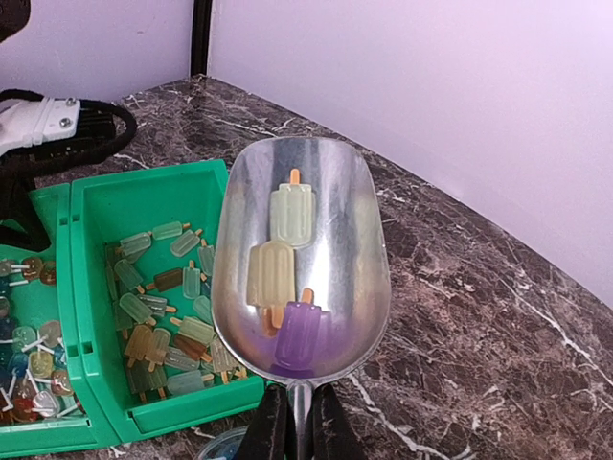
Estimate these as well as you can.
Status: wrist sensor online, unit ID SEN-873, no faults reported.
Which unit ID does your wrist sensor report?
SEN-873

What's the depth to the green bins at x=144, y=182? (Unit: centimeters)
The camera depth at the green bins at x=144, y=182 is 22.7 centimetres.

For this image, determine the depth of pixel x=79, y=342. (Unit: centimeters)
The z-distance from the camera to pixel x=79, y=342 is 15.0 centimetres.

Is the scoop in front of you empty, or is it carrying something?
It is carrying a few small popsicle-shaped pieces.

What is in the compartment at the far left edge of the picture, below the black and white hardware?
It holds a pile of small, round, lollipop-like pieces with white sticks.

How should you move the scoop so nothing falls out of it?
Keep it level and move slowly.

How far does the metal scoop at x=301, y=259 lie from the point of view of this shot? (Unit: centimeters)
The metal scoop at x=301, y=259 appears at a camera distance of 10.6 centimetres.

